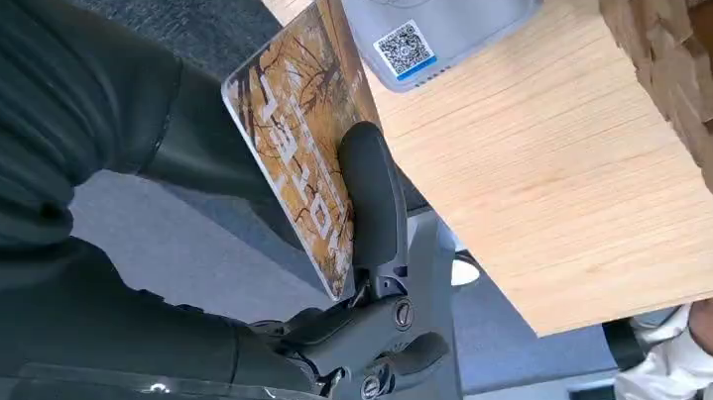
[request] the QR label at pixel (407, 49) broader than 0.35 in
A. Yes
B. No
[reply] A
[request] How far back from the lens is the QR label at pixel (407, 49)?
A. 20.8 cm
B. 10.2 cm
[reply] A
